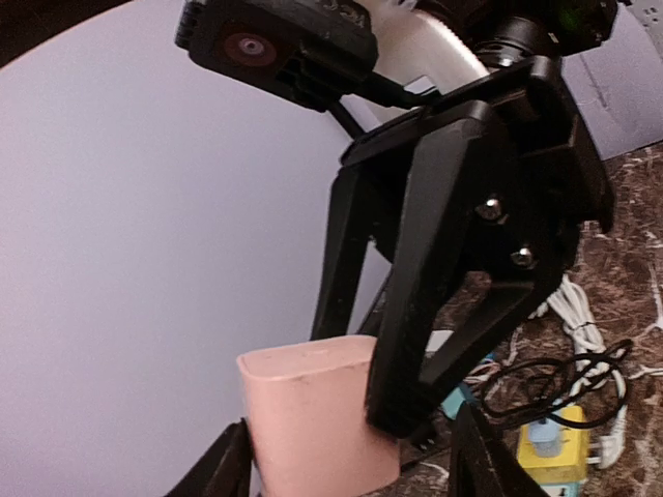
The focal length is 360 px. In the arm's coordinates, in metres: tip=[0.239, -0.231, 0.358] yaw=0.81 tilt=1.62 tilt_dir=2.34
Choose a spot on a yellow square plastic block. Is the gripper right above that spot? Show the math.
Yellow square plastic block: at (565, 468)
Going straight down, the gripper lands at: (331, 438)
Error right in the image ≈ 0.042 m
Error up in the image ≈ 0.072 m (measured parallel to the ground, though from here the point appears below the landing spot)
Image right, in the arm's axes = (cos(yaw), sin(yaw)) = (cos(0.81), sin(0.81)) = (0.689, 0.724)
Image up, in the arm's axes = (-sin(yaw), cos(yaw)) = (-0.724, 0.689)
Move = error right · image right + error up · image up = 0.042 · (0.689, 0.724) + 0.072 · (-0.724, 0.689) = (-0.023, 0.080) m
Target = tip + move = (0.239, -0.231) + (-0.023, 0.080) = (0.216, -0.151) m
Distance to move = √((-0.023)² + 0.080²) = 0.083 m
Lined up (within 0.02 m)? 0.083 ≥ 0.02, so no
